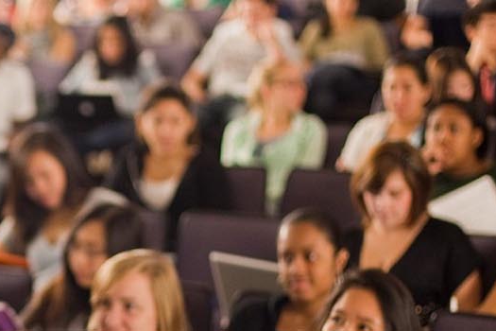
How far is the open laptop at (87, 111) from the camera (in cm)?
708.2
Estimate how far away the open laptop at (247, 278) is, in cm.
416.8
